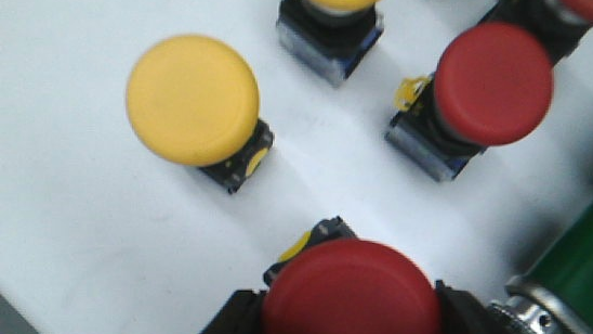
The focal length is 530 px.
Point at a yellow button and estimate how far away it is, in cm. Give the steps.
Location: (193, 94)
Opposite edges: (127, 100), (258, 100)
Size in the image = 258 - 127 = 131 px
True size ≈ 3.8 cm
Depth = focal length · true size / size in the image = 530 · 3.8 / 131 = 15.4 cm
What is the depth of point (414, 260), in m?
0.24
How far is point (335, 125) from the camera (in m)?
0.24
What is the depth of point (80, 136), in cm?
22.5
